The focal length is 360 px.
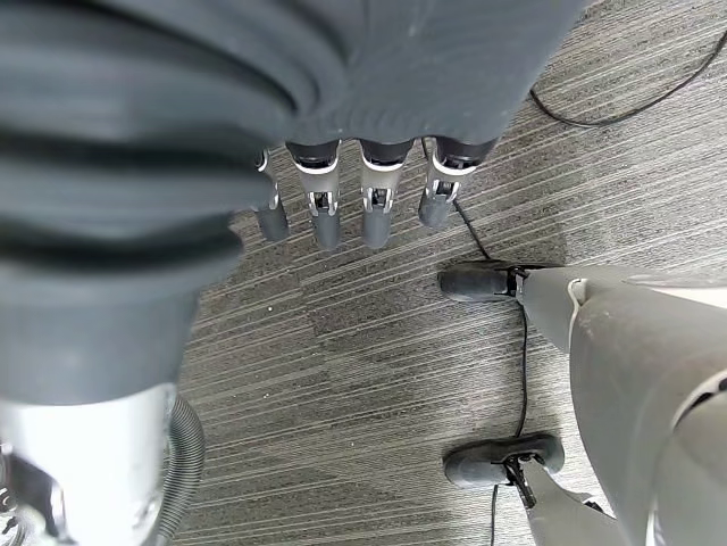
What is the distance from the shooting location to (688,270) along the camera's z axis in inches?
20.17

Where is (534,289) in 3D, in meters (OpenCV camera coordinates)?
(0.200, -0.004, 0.380)

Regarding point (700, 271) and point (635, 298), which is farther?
point (700, 271)

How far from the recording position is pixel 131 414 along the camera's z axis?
0.06 metres

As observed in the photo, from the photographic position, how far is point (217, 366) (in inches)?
28.11

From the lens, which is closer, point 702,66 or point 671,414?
point 671,414

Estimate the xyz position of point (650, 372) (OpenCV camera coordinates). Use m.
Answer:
(0.125, 0.032, 0.146)

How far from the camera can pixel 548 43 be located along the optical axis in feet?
0.21

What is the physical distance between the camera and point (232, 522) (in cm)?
74.8

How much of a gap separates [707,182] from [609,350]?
52.7cm

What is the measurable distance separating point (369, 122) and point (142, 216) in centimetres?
5.5

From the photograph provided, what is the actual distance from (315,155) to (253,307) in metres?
0.60

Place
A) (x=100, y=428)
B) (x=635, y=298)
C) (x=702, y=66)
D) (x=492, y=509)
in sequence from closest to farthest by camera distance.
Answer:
(x=100, y=428) < (x=635, y=298) < (x=702, y=66) < (x=492, y=509)

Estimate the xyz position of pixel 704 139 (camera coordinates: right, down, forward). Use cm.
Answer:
(50.5, -21.8, 49.1)

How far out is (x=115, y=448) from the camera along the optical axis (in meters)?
0.06

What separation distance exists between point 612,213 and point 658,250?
8.4 cm

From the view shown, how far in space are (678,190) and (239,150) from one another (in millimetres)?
677

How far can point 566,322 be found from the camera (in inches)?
11.12

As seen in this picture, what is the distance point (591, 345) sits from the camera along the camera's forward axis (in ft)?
0.67

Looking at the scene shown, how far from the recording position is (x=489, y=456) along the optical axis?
0.58m

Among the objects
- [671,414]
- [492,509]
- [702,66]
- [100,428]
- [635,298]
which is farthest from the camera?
[492,509]

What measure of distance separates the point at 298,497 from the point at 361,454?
166 mm
